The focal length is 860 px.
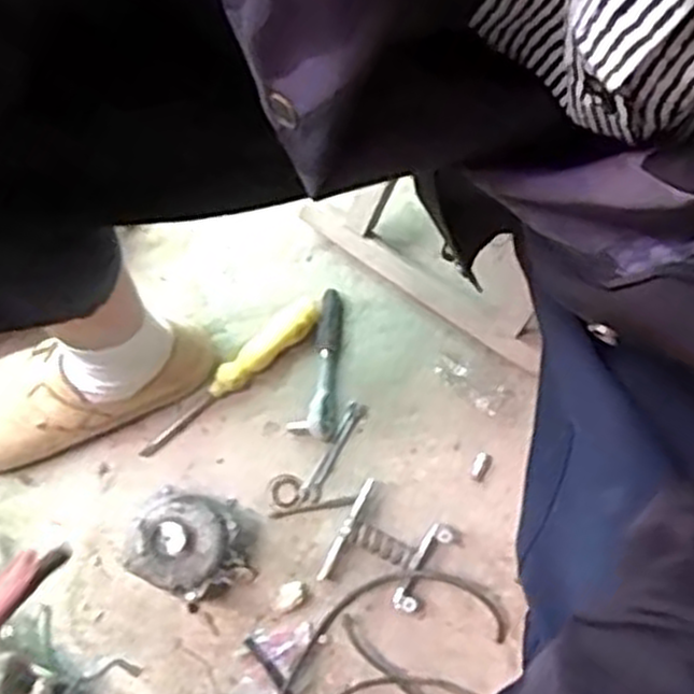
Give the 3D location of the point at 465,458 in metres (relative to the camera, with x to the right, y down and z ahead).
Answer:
(0.108, 0.102, 0.769)

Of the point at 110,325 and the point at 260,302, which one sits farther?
the point at 260,302

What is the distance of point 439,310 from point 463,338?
37 mm

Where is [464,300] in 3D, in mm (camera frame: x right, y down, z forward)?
(110, -42, 799)

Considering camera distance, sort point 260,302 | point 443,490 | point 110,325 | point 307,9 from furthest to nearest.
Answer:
1. point 260,302
2. point 443,490
3. point 110,325
4. point 307,9

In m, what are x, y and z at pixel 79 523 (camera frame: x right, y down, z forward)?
(-0.240, 0.161, 0.788)

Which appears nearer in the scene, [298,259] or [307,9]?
[307,9]

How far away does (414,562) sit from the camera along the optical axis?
2.425 ft

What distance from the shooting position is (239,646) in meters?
0.748

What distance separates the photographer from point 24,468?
80.2 cm

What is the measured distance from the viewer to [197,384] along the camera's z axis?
817 mm

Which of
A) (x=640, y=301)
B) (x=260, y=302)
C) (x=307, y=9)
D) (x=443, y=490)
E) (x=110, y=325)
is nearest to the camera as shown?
(x=307, y=9)

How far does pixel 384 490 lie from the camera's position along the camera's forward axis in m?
0.774

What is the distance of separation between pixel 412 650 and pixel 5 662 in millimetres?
331

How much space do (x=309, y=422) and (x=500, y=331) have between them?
0.632ft

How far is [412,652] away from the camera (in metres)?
0.730

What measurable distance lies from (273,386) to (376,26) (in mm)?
623

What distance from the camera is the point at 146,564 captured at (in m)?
0.712

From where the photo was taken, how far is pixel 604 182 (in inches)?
10.47

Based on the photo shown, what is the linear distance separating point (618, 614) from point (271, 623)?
0.534 m

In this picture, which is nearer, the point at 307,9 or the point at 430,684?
the point at 307,9

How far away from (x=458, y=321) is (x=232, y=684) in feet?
1.245

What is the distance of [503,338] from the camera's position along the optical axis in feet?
2.550
